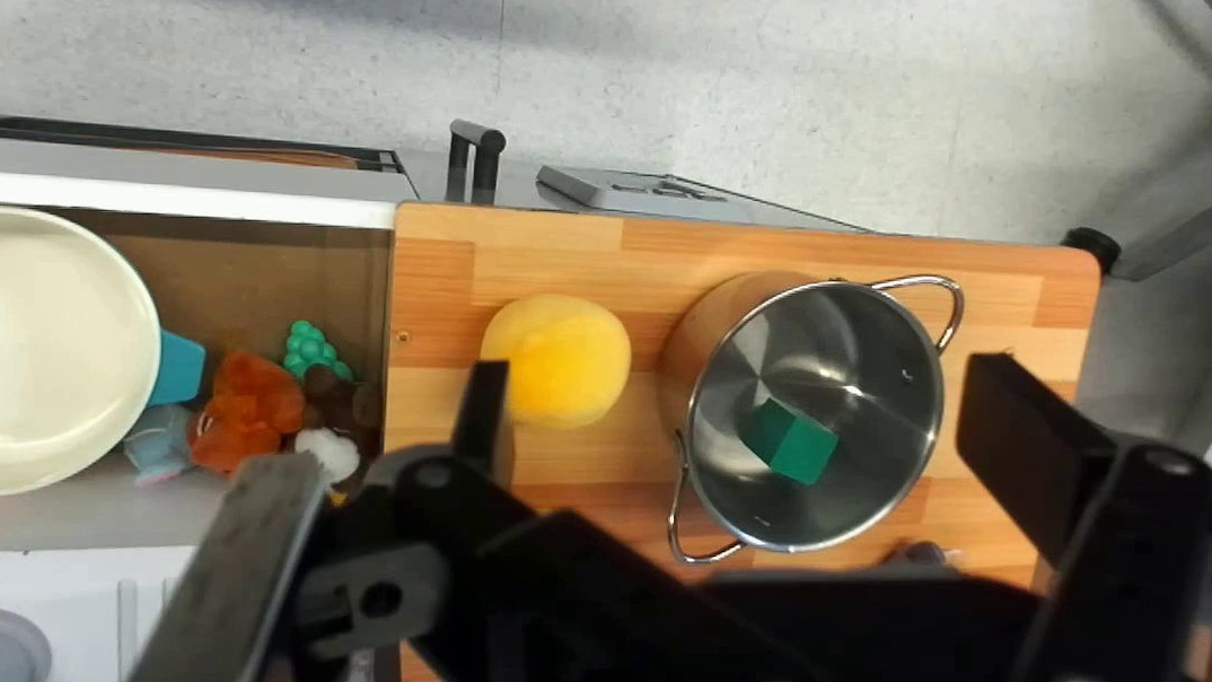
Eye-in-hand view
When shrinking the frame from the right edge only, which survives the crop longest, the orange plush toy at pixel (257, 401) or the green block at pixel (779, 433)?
The orange plush toy
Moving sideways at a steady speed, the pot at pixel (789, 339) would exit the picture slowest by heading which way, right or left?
Left
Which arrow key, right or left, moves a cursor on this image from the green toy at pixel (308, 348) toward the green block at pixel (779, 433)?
Right
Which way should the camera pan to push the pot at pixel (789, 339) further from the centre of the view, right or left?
Left
